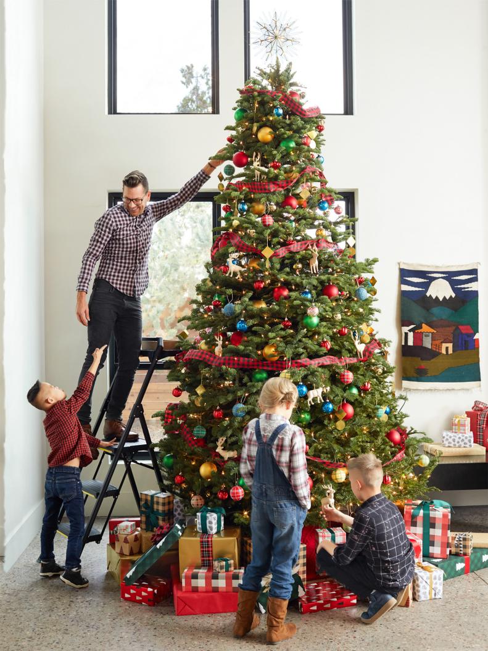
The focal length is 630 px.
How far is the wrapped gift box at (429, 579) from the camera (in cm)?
316.6
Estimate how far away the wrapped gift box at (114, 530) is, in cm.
362.5
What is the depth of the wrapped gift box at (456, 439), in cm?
461.7
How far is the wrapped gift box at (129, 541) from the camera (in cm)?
341.6
